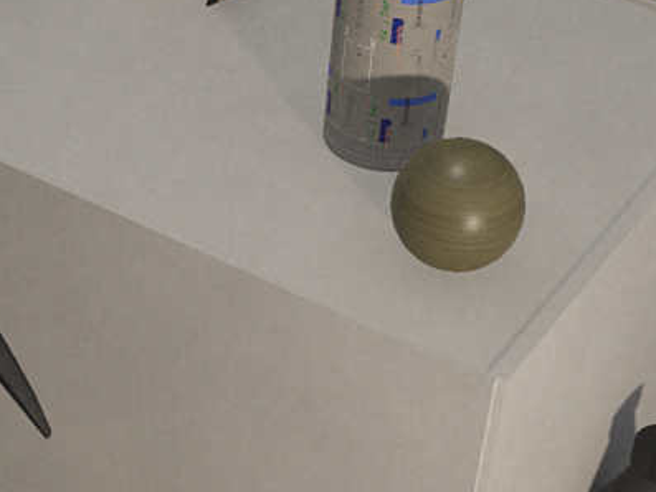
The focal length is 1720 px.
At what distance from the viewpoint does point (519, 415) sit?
719mm

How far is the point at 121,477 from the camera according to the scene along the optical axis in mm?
844

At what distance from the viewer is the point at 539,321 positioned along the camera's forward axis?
2.335 feet

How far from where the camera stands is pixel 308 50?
870 millimetres

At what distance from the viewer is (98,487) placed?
858mm

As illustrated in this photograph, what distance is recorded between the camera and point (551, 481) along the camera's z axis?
82.0 cm

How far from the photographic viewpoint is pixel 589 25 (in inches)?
35.94

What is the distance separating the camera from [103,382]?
2.668 feet
